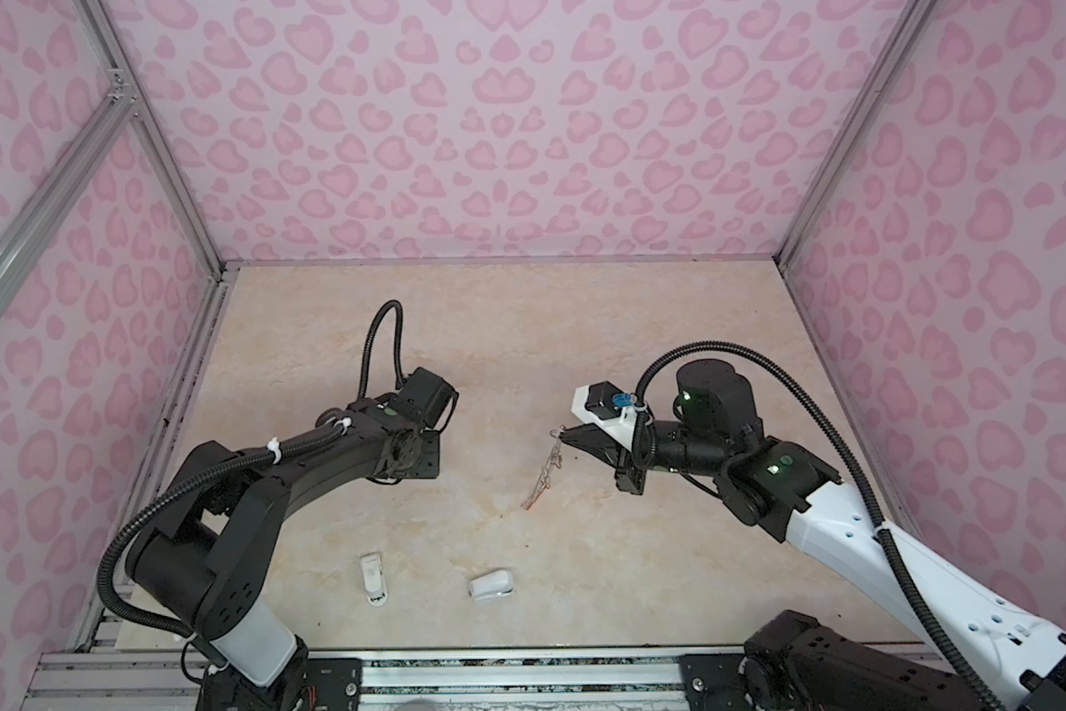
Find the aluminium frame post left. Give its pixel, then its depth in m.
(213, 243), 1.213 m
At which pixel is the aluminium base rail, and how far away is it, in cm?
(487, 684), 76.3 cm
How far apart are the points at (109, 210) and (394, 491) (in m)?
0.626
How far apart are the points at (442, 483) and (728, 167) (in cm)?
75.9
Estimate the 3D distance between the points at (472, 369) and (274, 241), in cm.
49.8
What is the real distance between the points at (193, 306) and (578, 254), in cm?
79.5
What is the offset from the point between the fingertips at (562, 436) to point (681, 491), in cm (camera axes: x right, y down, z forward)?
12.9, 5.2, -5.3
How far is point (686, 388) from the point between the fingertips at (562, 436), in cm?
19.1
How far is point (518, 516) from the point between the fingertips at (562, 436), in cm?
21.8
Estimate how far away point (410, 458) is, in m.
0.709
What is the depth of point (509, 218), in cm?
118.3
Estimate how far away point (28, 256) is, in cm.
71.7
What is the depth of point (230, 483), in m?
0.505
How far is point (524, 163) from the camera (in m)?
1.088
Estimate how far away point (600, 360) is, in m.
1.074
